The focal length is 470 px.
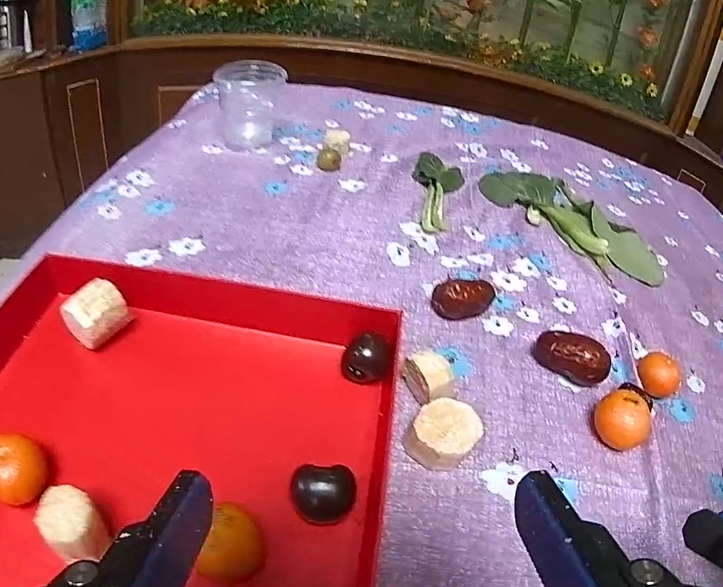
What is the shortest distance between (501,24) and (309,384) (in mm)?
1346

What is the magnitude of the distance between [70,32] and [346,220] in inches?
54.14

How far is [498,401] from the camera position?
10.02 inches

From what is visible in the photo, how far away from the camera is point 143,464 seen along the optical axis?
19.0 centimetres

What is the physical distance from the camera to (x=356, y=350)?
238 mm

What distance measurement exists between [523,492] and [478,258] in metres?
0.274

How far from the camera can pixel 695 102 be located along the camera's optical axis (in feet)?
3.790

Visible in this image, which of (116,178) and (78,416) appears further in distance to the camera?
(116,178)

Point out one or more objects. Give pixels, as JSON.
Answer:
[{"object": "red tray", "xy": [380, 416]}]

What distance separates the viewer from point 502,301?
1.079 ft

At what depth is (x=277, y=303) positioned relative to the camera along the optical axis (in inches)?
10.11

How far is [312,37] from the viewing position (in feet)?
3.884

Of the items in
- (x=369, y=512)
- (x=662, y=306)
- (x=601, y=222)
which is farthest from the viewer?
(x=601, y=222)

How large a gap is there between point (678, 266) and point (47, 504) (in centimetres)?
58.3

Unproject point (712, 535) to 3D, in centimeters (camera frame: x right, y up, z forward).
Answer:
(14.5, -9.3, 13.0)

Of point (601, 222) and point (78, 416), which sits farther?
point (601, 222)

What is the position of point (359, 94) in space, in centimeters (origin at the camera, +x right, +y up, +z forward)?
(-0.4, 30.6, 66.8)

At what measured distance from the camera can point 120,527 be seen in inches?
6.40
